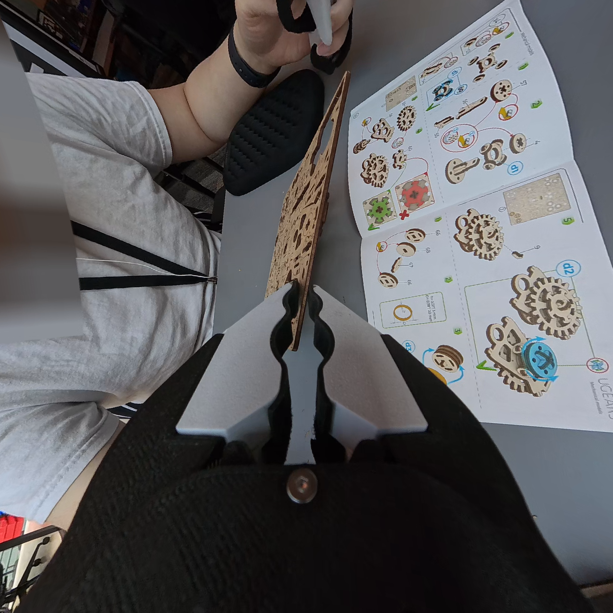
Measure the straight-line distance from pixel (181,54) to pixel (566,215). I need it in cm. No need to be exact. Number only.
297
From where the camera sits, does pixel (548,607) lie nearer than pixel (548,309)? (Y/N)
Y
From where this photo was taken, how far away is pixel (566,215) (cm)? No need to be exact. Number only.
15
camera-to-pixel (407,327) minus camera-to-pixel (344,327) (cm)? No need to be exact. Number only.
10
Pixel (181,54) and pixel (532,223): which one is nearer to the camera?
pixel (532,223)
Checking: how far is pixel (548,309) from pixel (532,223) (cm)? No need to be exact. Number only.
5
